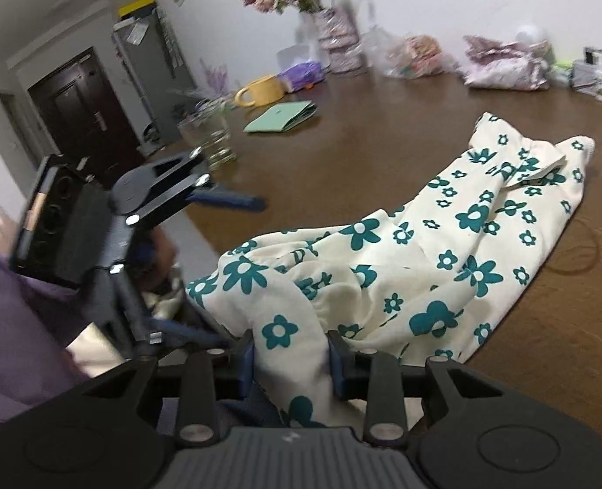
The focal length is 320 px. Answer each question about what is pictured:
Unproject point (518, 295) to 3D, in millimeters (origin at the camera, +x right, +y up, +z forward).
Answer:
(149, -32, 185)

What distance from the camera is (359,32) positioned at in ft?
3.15

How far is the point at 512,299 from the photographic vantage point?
0.601 feet

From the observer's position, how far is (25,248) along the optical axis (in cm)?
17.9

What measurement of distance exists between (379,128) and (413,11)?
58.8cm

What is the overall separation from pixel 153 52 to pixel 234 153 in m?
2.85

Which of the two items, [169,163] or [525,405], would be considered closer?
[525,405]

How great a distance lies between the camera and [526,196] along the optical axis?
237 mm

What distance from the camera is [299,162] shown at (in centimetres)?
47.3

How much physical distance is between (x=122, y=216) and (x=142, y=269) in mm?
45

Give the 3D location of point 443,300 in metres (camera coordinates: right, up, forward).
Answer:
(0.080, -0.030, 0.167)

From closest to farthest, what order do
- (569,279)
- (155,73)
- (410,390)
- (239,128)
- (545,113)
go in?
(410,390)
(569,279)
(545,113)
(239,128)
(155,73)

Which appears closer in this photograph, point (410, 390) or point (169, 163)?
point (410, 390)

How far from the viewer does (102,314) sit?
210mm

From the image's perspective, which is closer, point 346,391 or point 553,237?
point 346,391

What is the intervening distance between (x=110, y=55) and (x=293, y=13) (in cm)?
327.6

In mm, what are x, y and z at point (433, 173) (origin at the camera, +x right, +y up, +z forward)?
(148, 80, 338)

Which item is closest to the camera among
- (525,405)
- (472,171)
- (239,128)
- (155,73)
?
(525,405)

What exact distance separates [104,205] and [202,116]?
1.249ft

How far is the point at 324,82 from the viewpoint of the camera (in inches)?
36.56

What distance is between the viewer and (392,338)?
155 mm

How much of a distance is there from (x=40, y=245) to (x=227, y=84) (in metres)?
2.35

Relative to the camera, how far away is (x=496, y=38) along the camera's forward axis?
1.887 ft
